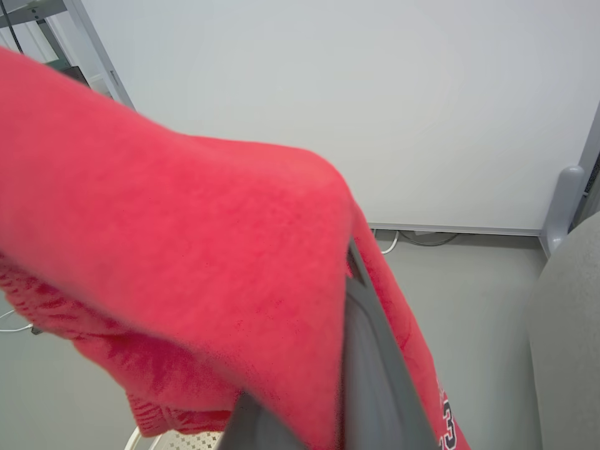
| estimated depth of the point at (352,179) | 0.687 m |
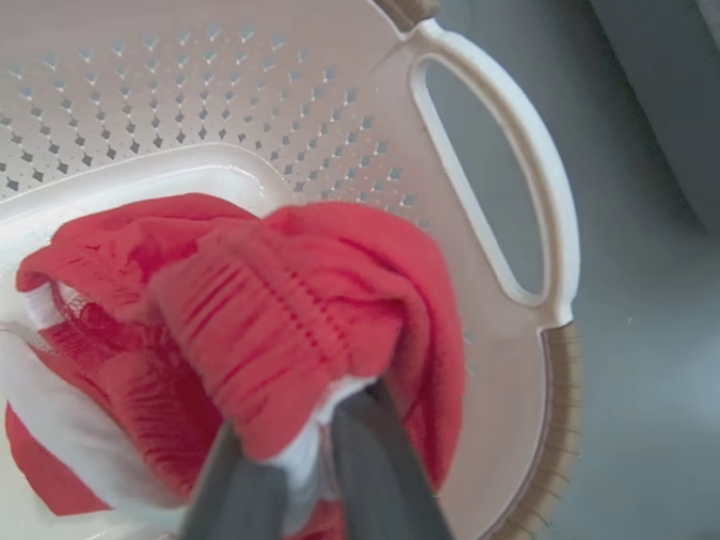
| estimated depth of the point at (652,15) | 0.314 m |
